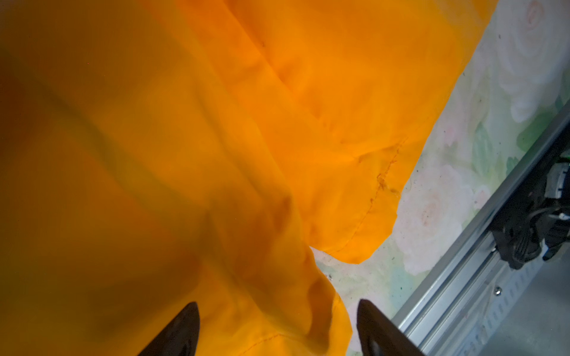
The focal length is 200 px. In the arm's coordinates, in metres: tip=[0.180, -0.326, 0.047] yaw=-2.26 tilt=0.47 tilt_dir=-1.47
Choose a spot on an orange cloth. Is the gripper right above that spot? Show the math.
Orange cloth: at (214, 134)
Going straight down, the gripper lands at: (260, 278)
Offset right in the image: about -0.023 m
Offset up in the image: about 0.077 m
Image right, in the arm's axes = (cos(yaw), sin(yaw)) = (cos(-2.26), sin(-2.26)) = (-0.636, -0.772)
Image up, in the arm's axes = (-sin(yaw), cos(yaw)) = (0.772, -0.636)
Move = offset right * image right + offset up * image up = -0.023 * (-0.636, -0.772) + 0.077 * (0.772, -0.636) = (0.074, -0.031) m
Goal = tip + move = (0.180, -0.326) + (0.074, -0.031) = (0.254, -0.357) m
Length of the move = sqrt(0.074^2 + (-0.031)^2) = 0.080 m
Lined up (within 0.02 m)? 0.080 >= 0.02, so no
